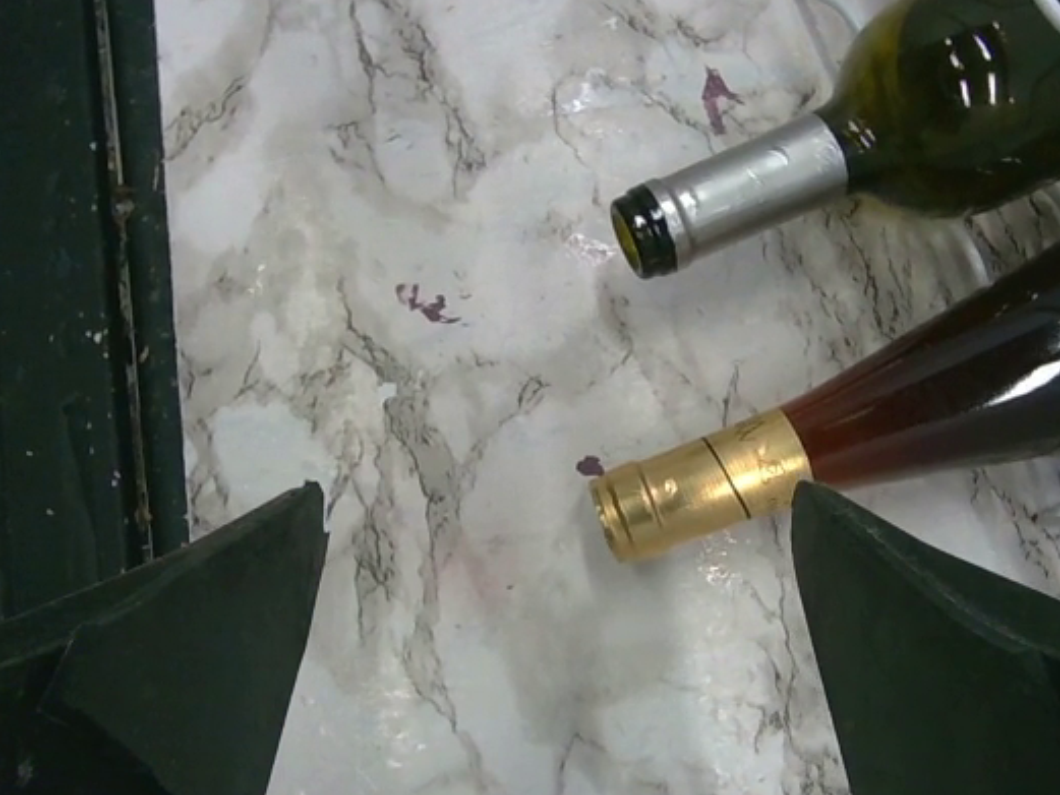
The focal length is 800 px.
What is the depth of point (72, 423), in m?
0.279
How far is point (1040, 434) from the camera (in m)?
0.228
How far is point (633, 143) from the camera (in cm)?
29.8
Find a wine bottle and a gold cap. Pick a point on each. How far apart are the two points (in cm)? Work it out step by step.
Wine bottle: at (967, 104), depth ≈ 23.2 cm
Gold cap: at (739, 474), depth ≈ 23.1 cm
Difference in the image plane ≈ 12.8 cm
Depth difference = 23.2 - 23.1 = 0.1 cm
Straight-line distance = √(difference in the image plane² + depth difference²) = √(12.8² + 0.1²) = 12.8 cm
